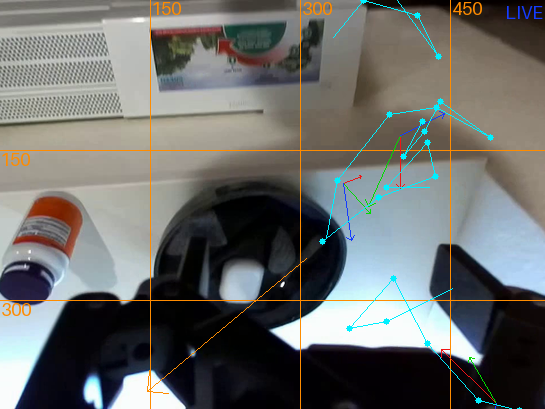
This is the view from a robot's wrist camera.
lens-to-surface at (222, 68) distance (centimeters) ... 50.5
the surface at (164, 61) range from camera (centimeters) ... 49.1
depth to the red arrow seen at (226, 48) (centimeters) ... 49.1
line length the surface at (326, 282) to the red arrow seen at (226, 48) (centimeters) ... 29.3
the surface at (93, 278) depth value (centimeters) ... 45.5
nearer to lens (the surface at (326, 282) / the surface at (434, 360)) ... surface at (434, 360)
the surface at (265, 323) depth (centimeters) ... 45.8
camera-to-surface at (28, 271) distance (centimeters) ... 31.3
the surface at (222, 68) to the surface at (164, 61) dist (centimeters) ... 6.9
